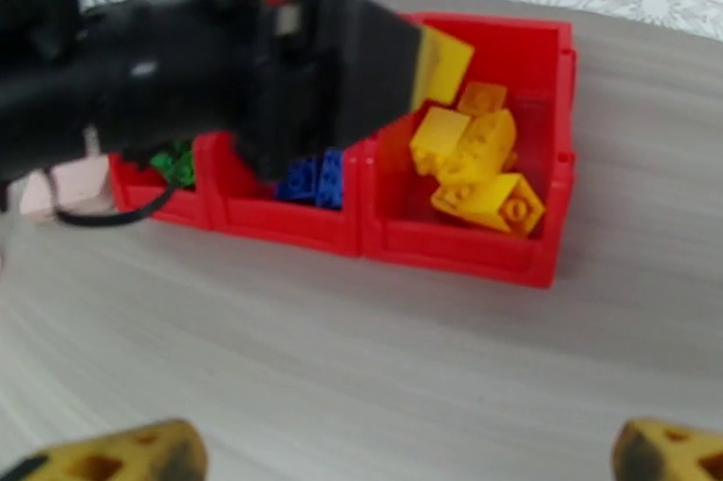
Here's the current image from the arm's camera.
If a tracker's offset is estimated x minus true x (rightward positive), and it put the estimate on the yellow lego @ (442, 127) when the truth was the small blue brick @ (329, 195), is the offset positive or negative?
positive

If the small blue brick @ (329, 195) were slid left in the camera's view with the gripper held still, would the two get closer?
no

